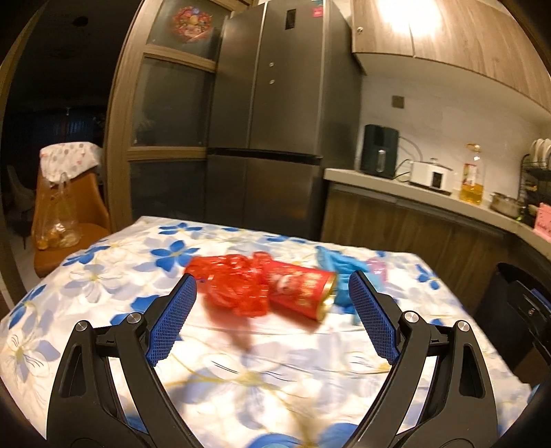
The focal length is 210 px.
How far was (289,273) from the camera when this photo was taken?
0.232 meters

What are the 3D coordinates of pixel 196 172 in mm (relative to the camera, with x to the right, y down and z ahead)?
(-483, -299, 1249)

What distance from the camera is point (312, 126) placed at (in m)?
0.785

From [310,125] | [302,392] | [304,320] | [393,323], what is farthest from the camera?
[310,125]

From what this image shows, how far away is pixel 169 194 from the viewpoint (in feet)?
3.741

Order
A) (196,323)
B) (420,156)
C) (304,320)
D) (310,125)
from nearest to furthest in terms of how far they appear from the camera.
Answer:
(196,323) < (304,320) < (310,125) < (420,156)

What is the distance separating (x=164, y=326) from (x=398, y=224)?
0.913 metres

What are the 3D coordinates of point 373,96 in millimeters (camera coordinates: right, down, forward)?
(694, -849, 1152)

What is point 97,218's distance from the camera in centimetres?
80.1

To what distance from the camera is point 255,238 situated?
455mm

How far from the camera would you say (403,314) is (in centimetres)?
6.7

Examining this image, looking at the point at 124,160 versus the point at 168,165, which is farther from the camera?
the point at 168,165

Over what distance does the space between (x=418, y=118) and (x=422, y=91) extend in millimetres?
214

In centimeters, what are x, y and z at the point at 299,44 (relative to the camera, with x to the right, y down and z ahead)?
(12.1, -79.7, 70.3)

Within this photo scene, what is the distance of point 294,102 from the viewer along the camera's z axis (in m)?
0.798

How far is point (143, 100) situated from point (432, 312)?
1349 mm

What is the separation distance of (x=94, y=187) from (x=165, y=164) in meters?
0.439

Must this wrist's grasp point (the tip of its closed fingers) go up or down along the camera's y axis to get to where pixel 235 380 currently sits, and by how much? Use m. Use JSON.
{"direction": "down", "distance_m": 0.107}

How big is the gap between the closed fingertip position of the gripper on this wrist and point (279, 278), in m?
0.107

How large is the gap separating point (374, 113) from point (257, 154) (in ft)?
2.935

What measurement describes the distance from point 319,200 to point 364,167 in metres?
0.404

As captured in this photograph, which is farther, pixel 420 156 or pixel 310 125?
pixel 420 156

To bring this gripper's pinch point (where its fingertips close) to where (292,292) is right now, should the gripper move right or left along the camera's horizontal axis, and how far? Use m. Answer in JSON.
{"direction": "right", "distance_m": 0.022}

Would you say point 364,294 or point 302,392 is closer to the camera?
point 364,294

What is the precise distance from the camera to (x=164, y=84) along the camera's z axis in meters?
0.883

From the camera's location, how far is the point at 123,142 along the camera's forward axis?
788mm

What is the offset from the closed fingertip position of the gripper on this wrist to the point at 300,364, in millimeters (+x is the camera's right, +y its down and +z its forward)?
(27, 106, 37)
